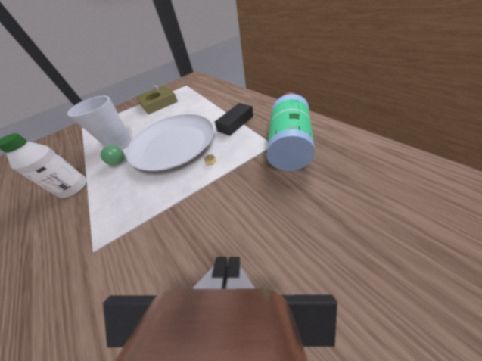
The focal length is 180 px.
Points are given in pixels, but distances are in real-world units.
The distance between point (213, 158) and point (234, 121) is 10 cm.
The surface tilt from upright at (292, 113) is 87 degrees.
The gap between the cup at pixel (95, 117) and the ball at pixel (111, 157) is 2 cm.
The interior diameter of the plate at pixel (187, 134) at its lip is 18 cm.
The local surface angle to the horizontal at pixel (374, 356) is 0 degrees.
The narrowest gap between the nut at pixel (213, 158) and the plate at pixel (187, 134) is 1 cm.
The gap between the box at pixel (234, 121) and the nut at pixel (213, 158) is 7 cm.
